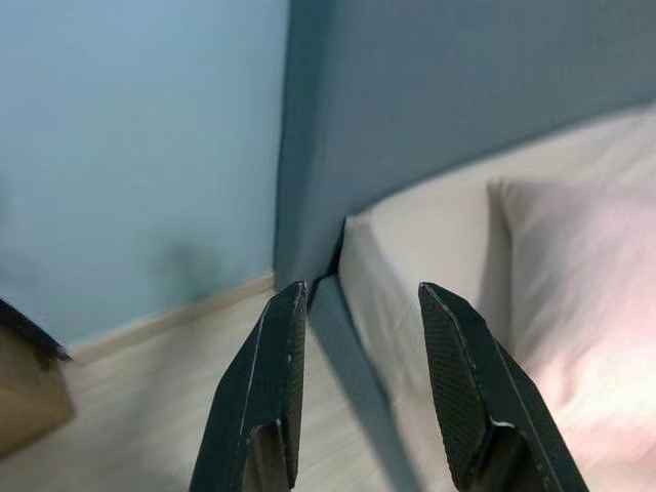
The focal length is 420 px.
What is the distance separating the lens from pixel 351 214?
610mm

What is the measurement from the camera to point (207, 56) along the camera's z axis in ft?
1.364

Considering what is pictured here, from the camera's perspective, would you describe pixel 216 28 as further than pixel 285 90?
No

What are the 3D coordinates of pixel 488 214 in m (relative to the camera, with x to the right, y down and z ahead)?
(0.227, -0.039, 0.586)

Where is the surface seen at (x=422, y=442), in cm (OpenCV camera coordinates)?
(12.0, 25.3, 52.3)

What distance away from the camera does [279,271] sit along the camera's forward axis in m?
0.814

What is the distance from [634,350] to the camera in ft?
1.112

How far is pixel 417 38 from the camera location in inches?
15.46

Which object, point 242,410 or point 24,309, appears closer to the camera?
point 242,410

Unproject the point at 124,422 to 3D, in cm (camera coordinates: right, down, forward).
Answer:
(-39.6, 35.0, 80.0)

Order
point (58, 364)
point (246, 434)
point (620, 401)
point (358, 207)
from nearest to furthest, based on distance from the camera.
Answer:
point (246, 434)
point (620, 401)
point (358, 207)
point (58, 364)

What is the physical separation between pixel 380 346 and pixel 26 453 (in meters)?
0.724

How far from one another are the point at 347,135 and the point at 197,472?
43.2cm

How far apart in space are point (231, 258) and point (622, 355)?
606mm

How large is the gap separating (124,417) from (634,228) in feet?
2.889

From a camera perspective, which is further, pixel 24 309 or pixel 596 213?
pixel 24 309

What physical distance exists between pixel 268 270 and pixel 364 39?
577 mm

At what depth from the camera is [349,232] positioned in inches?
24.10

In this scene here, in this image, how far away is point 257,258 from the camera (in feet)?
2.658

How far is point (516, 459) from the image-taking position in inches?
2.69

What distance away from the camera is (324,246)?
0.660 metres

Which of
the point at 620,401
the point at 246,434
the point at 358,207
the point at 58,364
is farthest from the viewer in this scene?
the point at 58,364

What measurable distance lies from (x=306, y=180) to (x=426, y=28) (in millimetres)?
214
